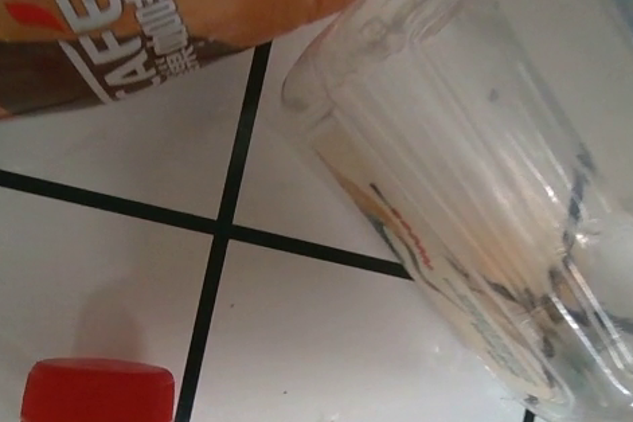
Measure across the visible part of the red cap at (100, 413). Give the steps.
Physical span ~ 3.0 cm
Endpoints: (20, 410), (173, 417)
Apparent span = sqrt((173 - 20)**2 + (417 - 410)**2) = 153 px
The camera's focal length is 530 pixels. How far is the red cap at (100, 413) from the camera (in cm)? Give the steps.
Depth = focal length * physical span / apparent span = 530 * 3.0 / 153 = 10.4 cm
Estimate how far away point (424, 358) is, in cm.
15.0
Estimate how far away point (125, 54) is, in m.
0.09
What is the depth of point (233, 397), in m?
0.14
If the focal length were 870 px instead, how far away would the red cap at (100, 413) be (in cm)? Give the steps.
Depth = focal length * physical span / apparent span = 870 * 3.0 / 153 = 17.1 cm
